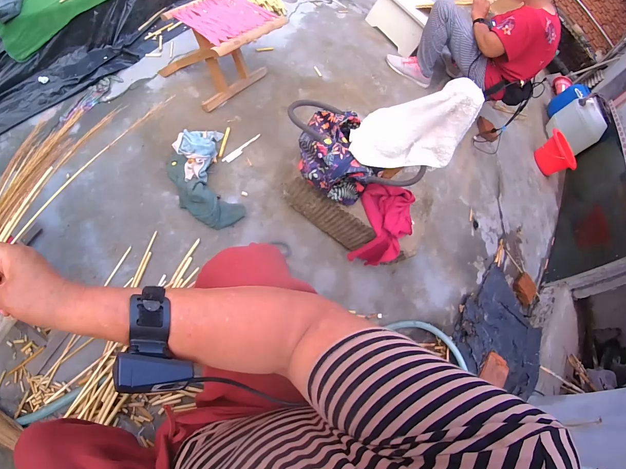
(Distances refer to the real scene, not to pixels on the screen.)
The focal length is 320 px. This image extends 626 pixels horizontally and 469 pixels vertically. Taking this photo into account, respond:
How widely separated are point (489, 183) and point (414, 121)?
1081 mm

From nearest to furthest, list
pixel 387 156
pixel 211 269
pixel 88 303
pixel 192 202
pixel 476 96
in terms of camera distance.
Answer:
1. pixel 88 303
2. pixel 211 269
3. pixel 476 96
4. pixel 387 156
5. pixel 192 202

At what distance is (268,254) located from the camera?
1.315 ft

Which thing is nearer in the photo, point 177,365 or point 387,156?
point 177,365

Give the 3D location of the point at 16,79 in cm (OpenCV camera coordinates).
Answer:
(-101.4, -53.4, 62.2)

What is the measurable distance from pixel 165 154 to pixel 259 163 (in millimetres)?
277

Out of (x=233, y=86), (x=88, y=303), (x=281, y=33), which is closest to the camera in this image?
(x=88, y=303)

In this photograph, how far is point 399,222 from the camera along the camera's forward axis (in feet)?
2.430

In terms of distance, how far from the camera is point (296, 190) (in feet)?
2.542

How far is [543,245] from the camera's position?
151.4 centimetres

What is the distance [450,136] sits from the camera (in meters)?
0.545

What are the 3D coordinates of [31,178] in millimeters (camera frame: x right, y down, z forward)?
(-465, -89, 364)

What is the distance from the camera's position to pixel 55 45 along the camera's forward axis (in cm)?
67.1

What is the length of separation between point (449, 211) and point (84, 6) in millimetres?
1569

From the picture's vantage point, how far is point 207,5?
705 millimetres

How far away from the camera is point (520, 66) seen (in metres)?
0.960

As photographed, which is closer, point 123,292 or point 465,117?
point 123,292

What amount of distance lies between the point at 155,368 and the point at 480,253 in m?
1.277

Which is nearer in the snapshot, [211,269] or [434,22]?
[211,269]

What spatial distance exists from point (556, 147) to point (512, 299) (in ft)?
3.994

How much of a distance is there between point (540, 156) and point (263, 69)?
1973mm

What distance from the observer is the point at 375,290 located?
925mm

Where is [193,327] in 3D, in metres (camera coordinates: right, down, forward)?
(-0.101, 0.081, 0.250)
